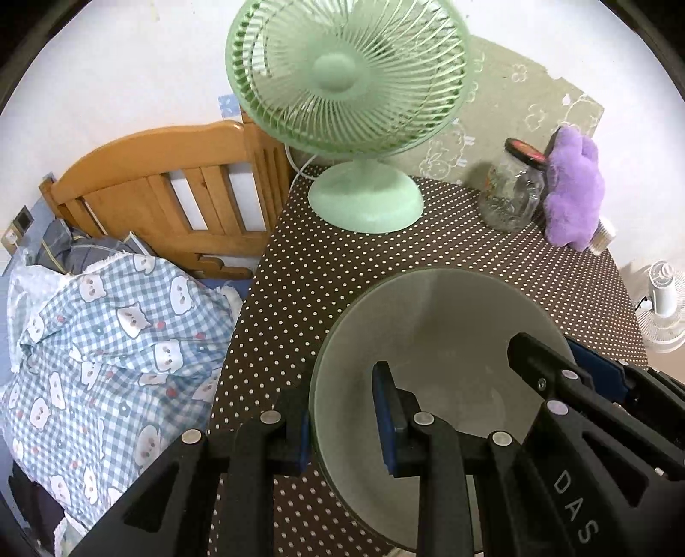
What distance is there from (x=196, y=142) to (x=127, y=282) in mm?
389

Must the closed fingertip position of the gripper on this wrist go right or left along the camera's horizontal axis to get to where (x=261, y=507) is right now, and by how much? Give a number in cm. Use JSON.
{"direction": "left", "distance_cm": 1.9}

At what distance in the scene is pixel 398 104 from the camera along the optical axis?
0.534ft

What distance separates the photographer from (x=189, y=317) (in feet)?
1.759

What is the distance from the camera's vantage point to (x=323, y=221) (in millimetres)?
345

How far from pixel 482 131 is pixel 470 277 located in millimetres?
381

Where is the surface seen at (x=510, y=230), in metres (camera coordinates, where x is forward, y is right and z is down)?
(0.345, 0.260, -0.105)

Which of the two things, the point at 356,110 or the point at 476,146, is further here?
the point at 476,146

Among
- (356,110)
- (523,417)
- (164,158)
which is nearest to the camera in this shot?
(523,417)

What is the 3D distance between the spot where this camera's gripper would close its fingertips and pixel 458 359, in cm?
6.5

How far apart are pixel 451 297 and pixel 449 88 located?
0.570 ft

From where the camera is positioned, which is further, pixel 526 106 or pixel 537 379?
pixel 526 106

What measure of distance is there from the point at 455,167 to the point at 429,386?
415 millimetres

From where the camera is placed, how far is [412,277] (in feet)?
0.379

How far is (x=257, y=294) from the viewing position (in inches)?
11.00

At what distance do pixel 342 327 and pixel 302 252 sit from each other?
0.749 ft

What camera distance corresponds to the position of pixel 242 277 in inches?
27.22

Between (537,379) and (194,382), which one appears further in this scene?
(194,382)

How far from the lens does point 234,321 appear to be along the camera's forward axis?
51.9cm

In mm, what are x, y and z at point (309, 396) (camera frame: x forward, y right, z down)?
(86, -12, 34)

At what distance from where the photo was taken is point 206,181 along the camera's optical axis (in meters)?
0.439

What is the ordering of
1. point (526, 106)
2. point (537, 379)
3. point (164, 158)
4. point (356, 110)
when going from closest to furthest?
point (537, 379) → point (356, 110) → point (526, 106) → point (164, 158)

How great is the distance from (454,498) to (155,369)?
0.560 m

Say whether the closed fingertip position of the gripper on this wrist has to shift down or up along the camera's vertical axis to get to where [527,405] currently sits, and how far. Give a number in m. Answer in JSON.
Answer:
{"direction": "down", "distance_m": 0.024}

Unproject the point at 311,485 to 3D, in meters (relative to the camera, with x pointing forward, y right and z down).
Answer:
(0.180, -0.028, 0.158)

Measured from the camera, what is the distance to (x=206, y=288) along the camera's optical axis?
580mm

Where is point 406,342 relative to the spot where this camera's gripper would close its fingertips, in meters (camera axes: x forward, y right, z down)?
(0.003, 0.032, -0.011)
